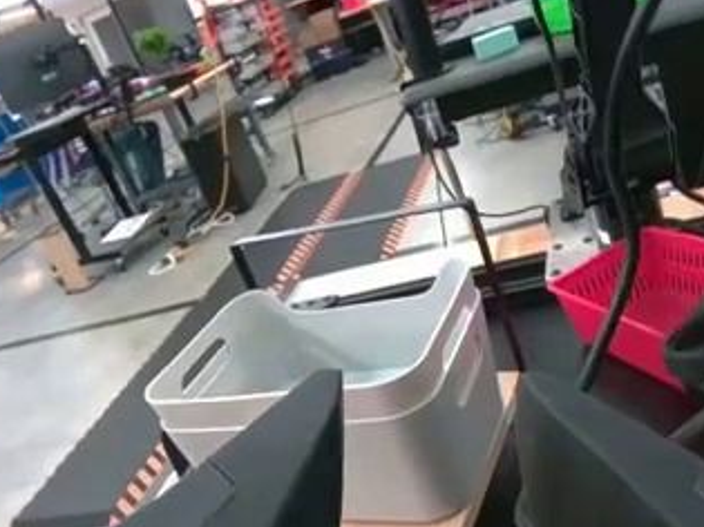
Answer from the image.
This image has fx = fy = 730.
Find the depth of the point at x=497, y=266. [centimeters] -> roughly 73.8 cm
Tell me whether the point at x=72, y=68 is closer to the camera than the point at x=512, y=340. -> no
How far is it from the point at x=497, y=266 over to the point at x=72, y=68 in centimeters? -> roughly 376.3 cm
